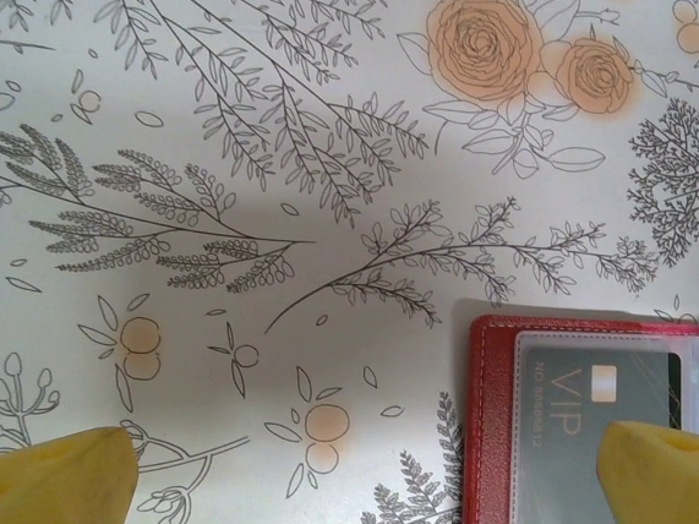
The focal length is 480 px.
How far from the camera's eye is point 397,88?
0.150 meters

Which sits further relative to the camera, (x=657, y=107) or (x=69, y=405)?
(x=657, y=107)

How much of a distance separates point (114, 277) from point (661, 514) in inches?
5.32

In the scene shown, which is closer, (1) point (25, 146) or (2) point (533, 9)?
(1) point (25, 146)

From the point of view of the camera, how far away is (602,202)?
0.157 metres

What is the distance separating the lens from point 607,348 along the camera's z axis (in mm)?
146

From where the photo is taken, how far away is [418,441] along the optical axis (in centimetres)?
14.1

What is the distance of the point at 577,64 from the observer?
16.0 centimetres

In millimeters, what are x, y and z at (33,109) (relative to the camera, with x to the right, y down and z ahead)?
(-88, -42, 134)

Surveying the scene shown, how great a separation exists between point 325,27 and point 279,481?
137 millimetres

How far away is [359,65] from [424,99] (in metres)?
0.023

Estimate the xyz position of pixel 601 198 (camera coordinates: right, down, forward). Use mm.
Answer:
(85, -21, 157)

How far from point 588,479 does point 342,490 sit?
7.5 cm

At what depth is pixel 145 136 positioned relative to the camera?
13.8cm

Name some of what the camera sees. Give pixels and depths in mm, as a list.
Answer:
- card (584, 424): 143 mm

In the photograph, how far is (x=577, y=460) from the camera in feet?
0.472

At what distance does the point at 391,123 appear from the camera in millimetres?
149
